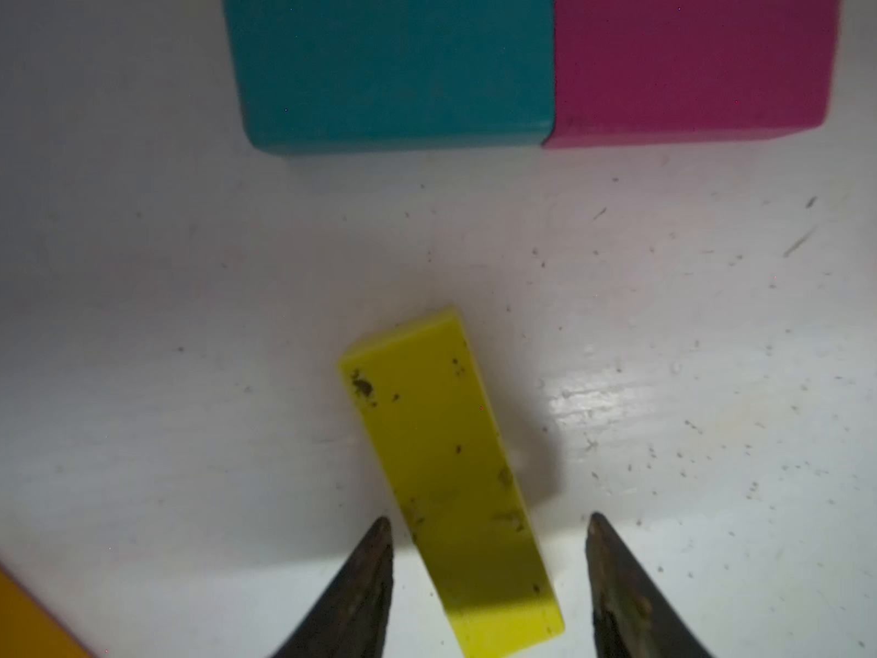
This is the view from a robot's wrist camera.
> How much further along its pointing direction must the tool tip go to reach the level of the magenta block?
Approximately 0.02m
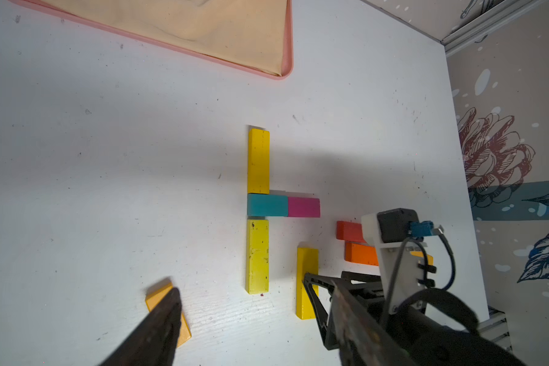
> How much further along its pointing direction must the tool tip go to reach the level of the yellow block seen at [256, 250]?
Approximately 0.14m
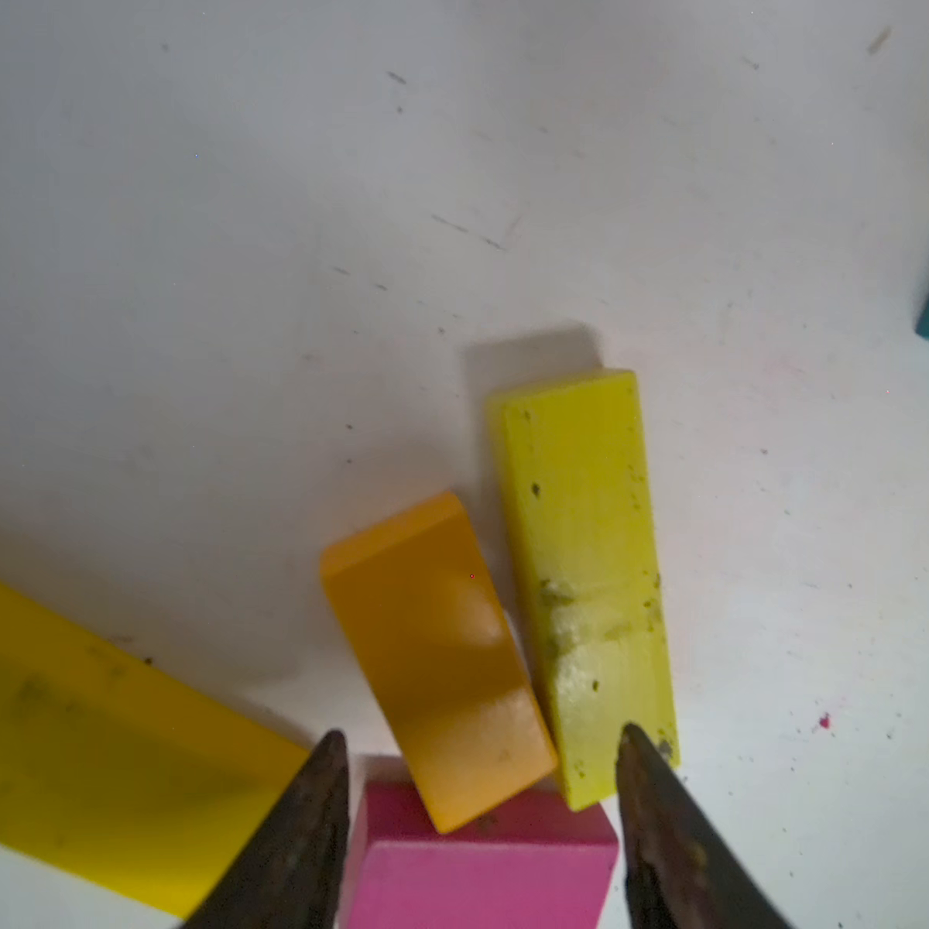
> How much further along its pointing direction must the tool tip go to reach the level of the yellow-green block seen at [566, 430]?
Approximately 0.03m
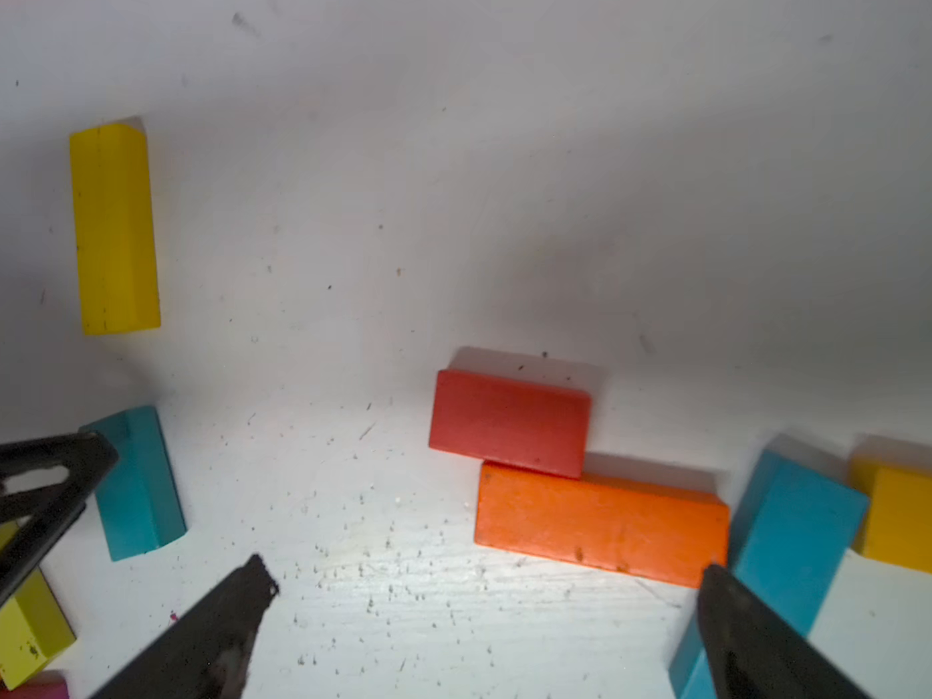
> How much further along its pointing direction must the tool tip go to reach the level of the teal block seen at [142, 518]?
Approximately 0.08m
